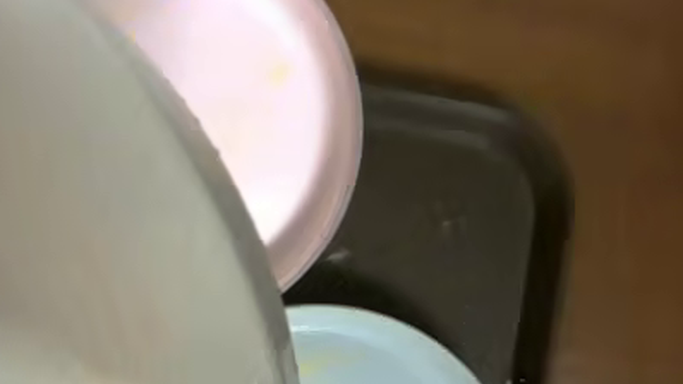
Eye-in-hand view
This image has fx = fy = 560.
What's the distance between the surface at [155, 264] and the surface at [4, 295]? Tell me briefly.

roughly 4.3 cm

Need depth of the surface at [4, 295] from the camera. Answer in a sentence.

I'd estimate 11.9 cm.

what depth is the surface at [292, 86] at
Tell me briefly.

26.4 cm.

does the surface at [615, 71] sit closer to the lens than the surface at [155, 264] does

no

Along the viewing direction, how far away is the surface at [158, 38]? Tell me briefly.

About 26.1 cm from the camera.

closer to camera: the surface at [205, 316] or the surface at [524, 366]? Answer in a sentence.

The surface at [205, 316] is in front.

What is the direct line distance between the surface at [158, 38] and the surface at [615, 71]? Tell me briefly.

Roughly 23.2 cm.

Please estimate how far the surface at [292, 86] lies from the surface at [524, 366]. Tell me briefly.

Roughly 17.8 cm in a straight line.

